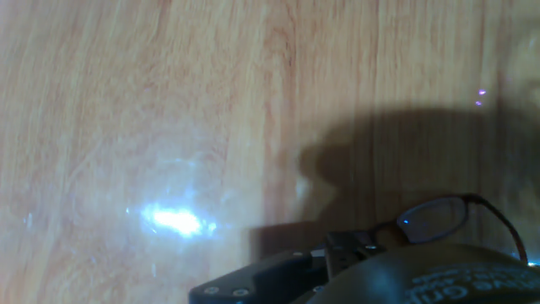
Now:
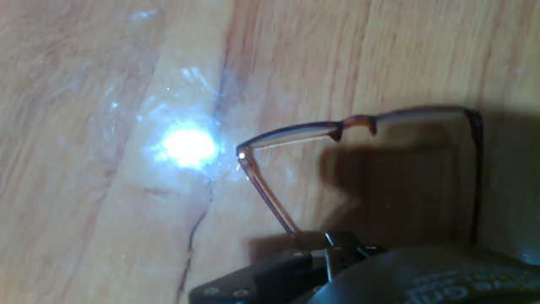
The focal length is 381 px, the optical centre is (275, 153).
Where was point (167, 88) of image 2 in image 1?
hidden
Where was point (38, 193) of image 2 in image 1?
out of view
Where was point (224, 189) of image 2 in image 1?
out of view
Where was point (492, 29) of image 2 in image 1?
[476, 170]
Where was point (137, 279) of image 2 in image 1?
out of view
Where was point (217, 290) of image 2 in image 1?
on the gripper
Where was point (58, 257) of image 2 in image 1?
out of view
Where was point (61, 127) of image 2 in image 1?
out of view
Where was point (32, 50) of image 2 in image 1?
[100, 289]
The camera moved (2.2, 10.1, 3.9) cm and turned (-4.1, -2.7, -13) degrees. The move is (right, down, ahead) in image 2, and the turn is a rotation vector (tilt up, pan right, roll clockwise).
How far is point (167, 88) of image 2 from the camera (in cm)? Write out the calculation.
Same point in image 1: hidden, so can't triangulate
Depth by eye: about 21.9 cm
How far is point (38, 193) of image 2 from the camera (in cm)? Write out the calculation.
Same point in image 1: out of view, so can't triangulate
Depth by eye: about 21.5 cm
